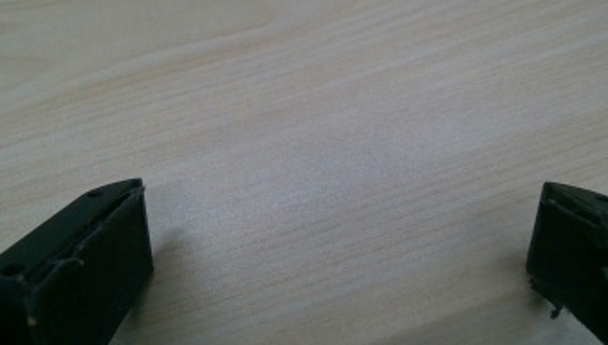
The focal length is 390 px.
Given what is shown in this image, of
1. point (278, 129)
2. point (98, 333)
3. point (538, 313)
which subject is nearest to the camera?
point (98, 333)

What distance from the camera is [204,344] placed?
0.098 m

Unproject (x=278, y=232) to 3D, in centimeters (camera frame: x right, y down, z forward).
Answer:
(-0.7, 1.7, 11.0)

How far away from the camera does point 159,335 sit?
99 mm

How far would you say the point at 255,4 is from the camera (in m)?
0.145

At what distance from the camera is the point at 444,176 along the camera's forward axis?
4.57 inches

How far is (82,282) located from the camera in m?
0.065

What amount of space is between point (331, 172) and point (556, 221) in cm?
5.9

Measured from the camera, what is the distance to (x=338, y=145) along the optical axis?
0.120m

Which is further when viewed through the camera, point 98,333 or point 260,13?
point 260,13

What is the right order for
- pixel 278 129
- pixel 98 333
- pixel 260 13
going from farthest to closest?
pixel 260 13, pixel 278 129, pixel 98 333

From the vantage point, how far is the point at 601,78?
12.7 cm

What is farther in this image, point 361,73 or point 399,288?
point 361,73

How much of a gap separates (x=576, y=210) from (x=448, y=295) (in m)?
0.043

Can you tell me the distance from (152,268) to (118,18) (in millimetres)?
95

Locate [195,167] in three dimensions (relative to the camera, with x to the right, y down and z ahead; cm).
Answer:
(-3.3, -0.2, 11.8)

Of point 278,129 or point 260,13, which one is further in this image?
point 260,13

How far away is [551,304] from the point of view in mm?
101

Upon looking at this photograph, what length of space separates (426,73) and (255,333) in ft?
0.318

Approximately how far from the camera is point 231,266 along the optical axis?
0.347 feet

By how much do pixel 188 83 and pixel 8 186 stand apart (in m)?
0.062

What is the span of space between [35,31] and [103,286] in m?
0.118

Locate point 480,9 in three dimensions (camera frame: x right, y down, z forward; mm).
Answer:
(65, -59, 143)
